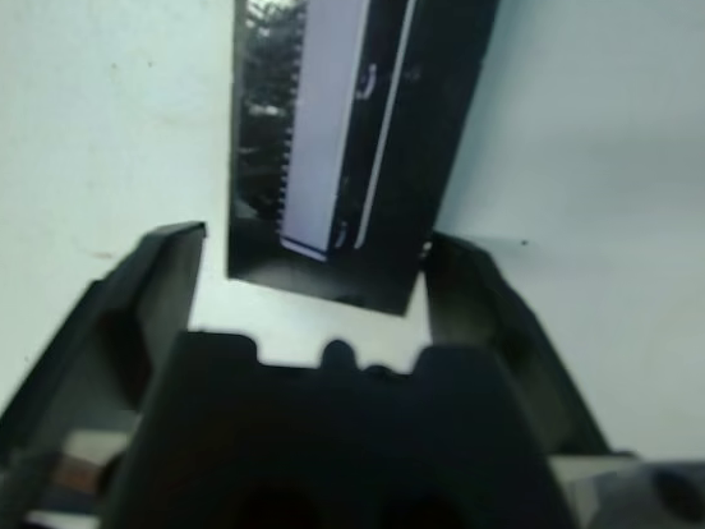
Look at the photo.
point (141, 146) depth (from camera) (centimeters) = 12.8
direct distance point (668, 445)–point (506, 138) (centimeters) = 14.7
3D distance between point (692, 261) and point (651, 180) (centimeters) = 3.3
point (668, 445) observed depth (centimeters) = 16.5
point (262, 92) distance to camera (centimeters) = 9.4
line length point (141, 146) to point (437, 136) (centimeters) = 10.2
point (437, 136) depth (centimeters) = 9.6
